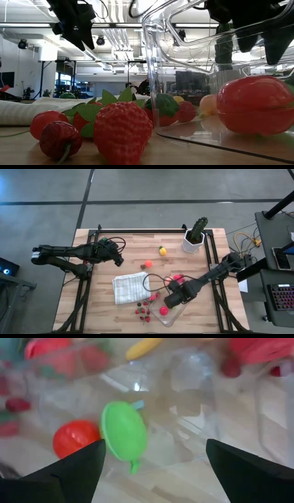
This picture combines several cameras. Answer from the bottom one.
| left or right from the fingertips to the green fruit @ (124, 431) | left |
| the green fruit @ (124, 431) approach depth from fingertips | 5.1 cm |
